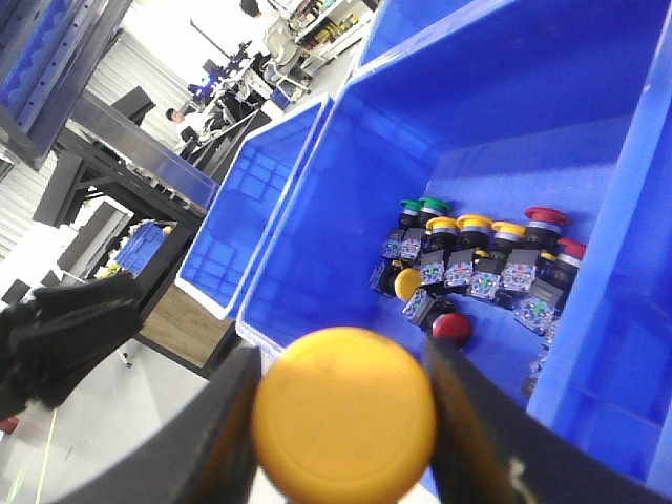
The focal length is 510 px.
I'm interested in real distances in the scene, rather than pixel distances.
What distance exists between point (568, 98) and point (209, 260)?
714mm

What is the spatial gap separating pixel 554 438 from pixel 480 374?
2.1cm

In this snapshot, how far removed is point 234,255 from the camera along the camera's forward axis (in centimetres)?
101.0

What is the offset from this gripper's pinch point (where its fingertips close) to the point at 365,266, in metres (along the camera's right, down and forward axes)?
(0.032, 0.000, 0.528)

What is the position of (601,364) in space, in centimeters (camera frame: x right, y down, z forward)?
(11.0, 5.2, 21.9)

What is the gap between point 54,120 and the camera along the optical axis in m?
0.883

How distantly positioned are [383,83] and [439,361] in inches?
20.92

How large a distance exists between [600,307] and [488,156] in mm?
385

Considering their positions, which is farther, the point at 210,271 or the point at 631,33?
the point at 210,271

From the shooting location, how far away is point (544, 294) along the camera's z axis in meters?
0.408

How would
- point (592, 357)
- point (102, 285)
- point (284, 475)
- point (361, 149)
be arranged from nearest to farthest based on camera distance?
point (284, 475) → point (592, 357) → point (102, 285) → point (361, 149)

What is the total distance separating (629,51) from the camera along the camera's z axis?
15.82 inches

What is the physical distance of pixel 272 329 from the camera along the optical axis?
59.1cm

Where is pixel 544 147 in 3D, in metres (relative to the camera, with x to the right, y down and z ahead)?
(0.201, -0.092, 0.508)

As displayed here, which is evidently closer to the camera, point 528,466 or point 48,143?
point 528,466

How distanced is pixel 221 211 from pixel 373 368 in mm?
940

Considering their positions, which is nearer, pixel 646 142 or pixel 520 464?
pixel 520 464

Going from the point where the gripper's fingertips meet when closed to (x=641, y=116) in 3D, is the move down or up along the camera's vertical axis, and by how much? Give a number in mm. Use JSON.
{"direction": "up", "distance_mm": 88}

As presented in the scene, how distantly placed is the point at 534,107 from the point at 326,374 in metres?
0.476

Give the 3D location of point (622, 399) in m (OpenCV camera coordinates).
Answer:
(0.123, 0.069, 0.227)

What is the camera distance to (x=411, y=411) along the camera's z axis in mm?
95

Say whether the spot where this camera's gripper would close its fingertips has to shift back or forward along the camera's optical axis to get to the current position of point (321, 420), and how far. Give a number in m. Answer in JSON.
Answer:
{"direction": "back", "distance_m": 0.024}

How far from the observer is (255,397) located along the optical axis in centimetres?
10.0

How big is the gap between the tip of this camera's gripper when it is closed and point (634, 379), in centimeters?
17.4

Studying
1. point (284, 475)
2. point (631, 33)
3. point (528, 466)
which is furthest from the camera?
point (631, 33)

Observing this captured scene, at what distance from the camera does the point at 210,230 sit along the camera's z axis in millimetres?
997

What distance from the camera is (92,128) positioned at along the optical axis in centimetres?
95.4
